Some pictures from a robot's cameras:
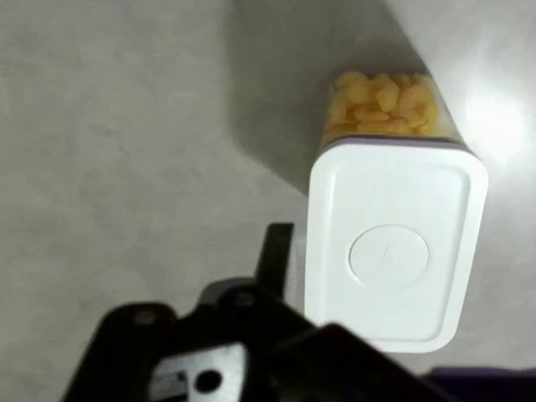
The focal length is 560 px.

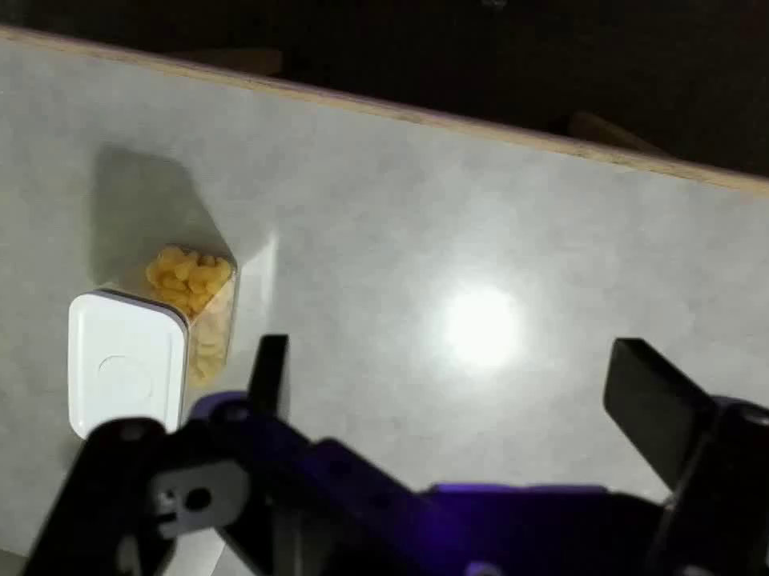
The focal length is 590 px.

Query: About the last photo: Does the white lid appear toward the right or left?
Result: left
